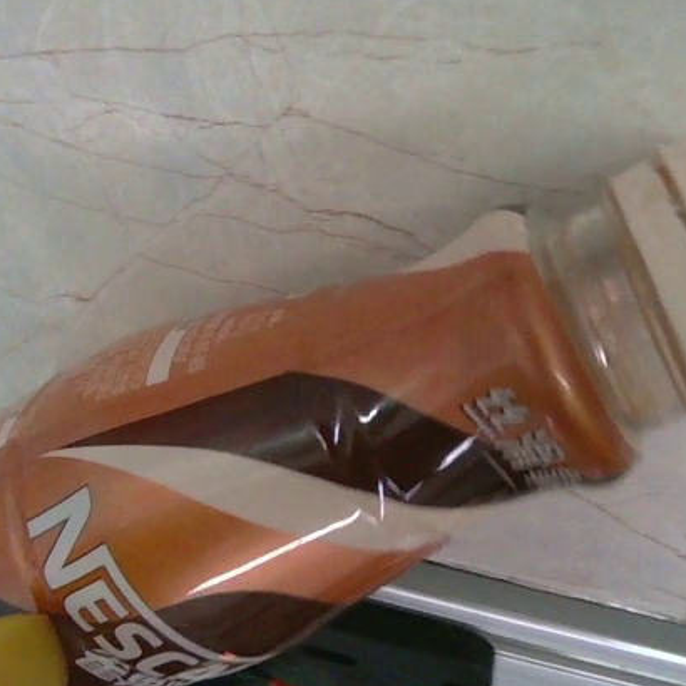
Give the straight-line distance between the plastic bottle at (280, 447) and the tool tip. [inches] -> 1.5 inches
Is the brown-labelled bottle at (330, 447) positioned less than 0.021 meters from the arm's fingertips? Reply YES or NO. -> NO
